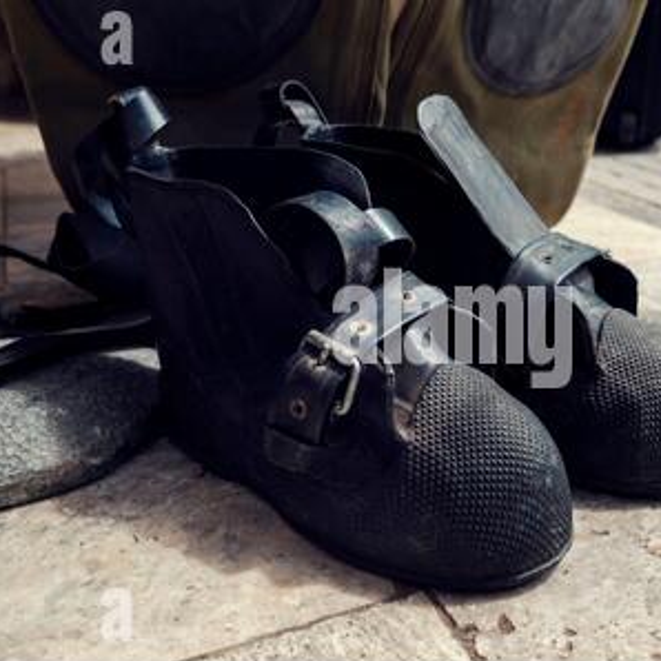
What width must the gripper clear to close on the black leather strap near (347,358)?
[a] 3.8 cm
[b] 2.7 cm
-> [a]
Tell me the distance from the viewpoint to the pair of black boots near (393,375).
[a] 80.9 cm
[b] 176.5 cm
[c] 54.8 cm
[d] 119.5 cm
-> [a]
How far is the black leather strap near (347,358) located from the pair of black boots near (393,375)?
[a] 6.3 cm
[b] 3.4 cm
[c] 11.6 cm
-> [b]
